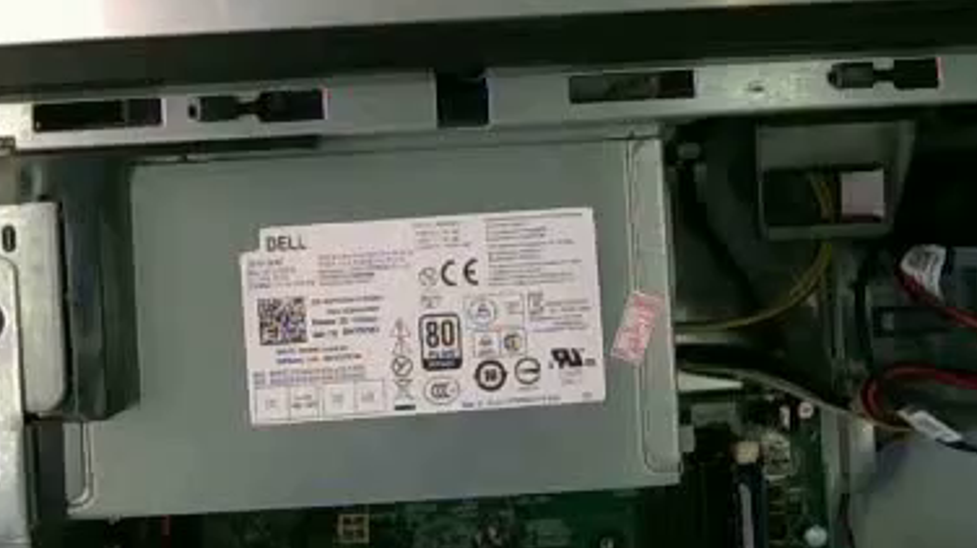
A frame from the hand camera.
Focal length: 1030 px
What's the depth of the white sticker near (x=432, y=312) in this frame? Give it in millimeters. The white sticker near (x=432, y=312) sits about 223 millimeters away.
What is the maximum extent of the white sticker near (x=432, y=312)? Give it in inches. 3.0 inches.
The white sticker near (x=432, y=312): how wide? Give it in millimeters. It measures about 42 millimeters.
